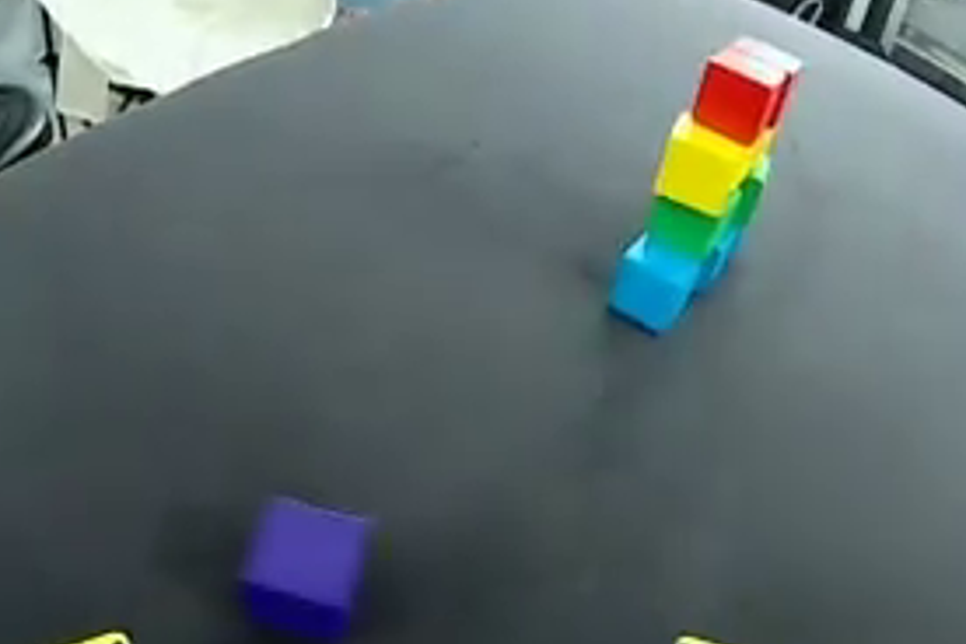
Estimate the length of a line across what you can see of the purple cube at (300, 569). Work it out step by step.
Physical size ≈ 3.3 cm
Endpoints: (247, 556), (359, 584)
Size in pixels = √((359 − 247)² + (584 − 556)²) = 115 px
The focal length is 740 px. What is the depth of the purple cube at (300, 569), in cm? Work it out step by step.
Depth = focal length × physical size / size in pixels = 740 × 3.3 / 115 = 21.2 cm
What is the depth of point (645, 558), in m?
0.247
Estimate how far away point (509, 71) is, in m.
0.500
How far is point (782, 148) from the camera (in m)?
0.472
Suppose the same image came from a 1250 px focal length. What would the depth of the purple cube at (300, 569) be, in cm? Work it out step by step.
Depth = focal length × physical size / size in pixels = 1250 × 3.3 / 115 = 35.9 cm
